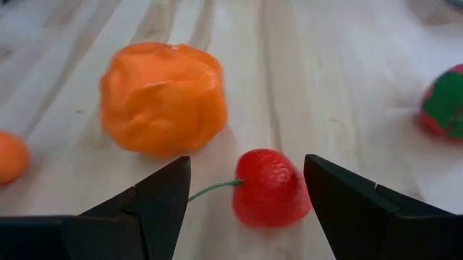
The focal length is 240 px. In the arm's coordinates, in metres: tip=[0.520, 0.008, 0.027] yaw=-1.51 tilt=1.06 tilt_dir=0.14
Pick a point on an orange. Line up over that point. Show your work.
Orange: pixel (163, 97)
Where the gripper would land: (253, 174)
Gap right in the image ≈ -0.040 m
Gap up in the image ≈ 0.030 m
Image right, in the arm's axes = (cos(yaw), sin(yaw)) = (cos(-1.51), sin(-1.51)) = (0.061, -0.998)
Image up, in the arm's axes = (-sin(yaw), cos(yaw)) = (0.998, 0.061)
Move = gap right × image right + gap up × image up = -0.040 × (0.061, -0.998) + 0.030 × (0.998, 0.061) = (0.027, 0.042) m
New position = tip + move = (0.520, 0.008) + (0.027, 0.042) = (0.547, 0.050) m
Distance to move = √(0.027² + 0.042²) = 0.050 m
Lined up before moving (within 0.02 m)? 0.050 ≥ 0.02, so no
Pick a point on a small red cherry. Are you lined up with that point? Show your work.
Small red cherry: pixel (269, 189)
Where the gripper would land: (253, 174)
Gap right in the image ≈ 0.007 m
Gap up in the image ≈ -0.007 m
Image right, in the arm's axes = (cos(yaw), sin(yaw)) = (cos(-1.51), sin(-1.51)) = (0.061, -0.998)
Image up, in the arm's axes = (-sin(yaw), cos(yaw)) = (0.998, 0.061)
Move = gap right × image right + gap up × image up = 0.007 × (0.061, -0.998) + (-0.007) × (0.998, 0.061) = (-0.007, -0.007) m
New position = tip + move = (0.520, 0.008) + (-0.007, -0.007) = (0.513, 0.001) m
Distance to move = √((-0.007)² + (-0.007)²) = 0.010 m
Lined up (within 0.02 m)? 0.010 < 0.02, so yes
